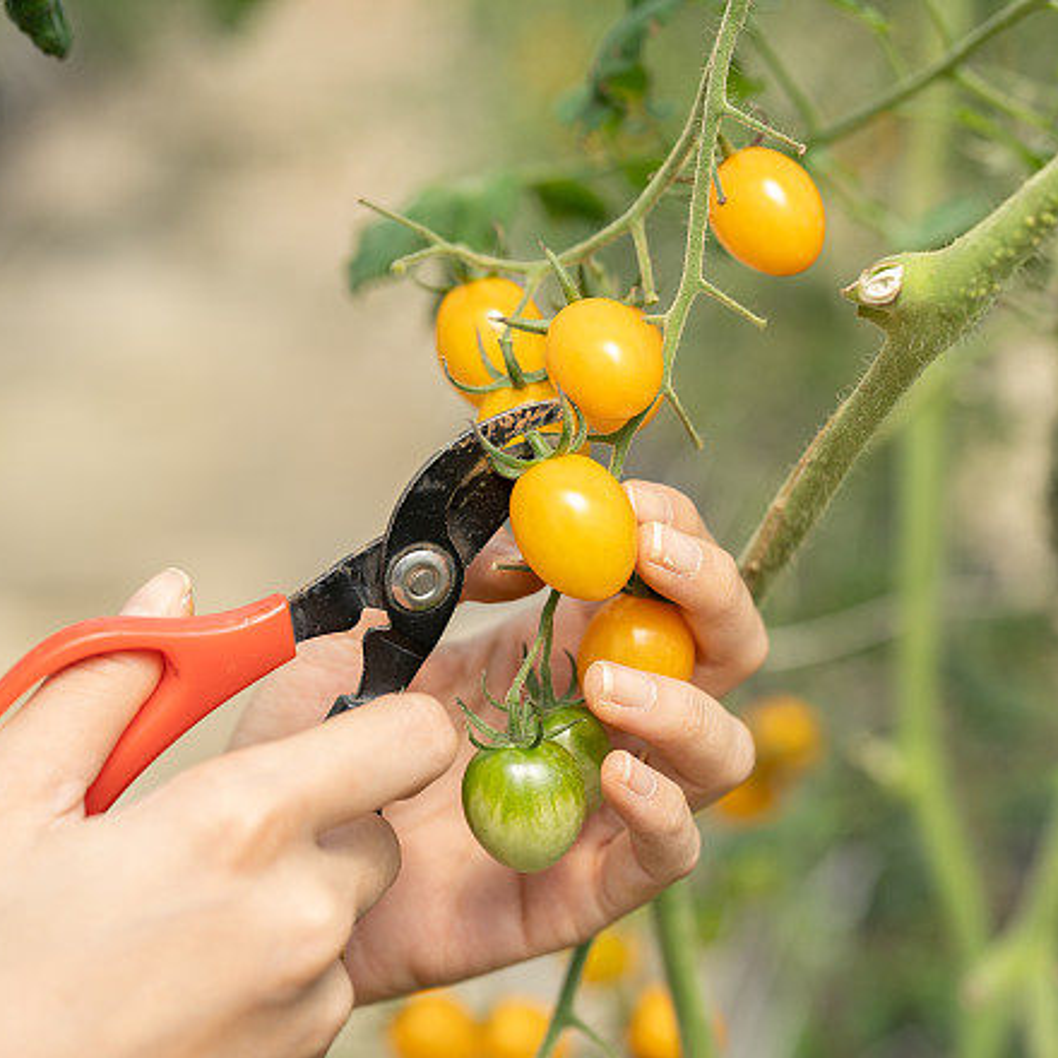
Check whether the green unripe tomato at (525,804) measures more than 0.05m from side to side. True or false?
false
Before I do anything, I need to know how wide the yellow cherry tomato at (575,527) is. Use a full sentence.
Side to side, the width of the yellow cherry tomato at (575,527) is about 0.024m.
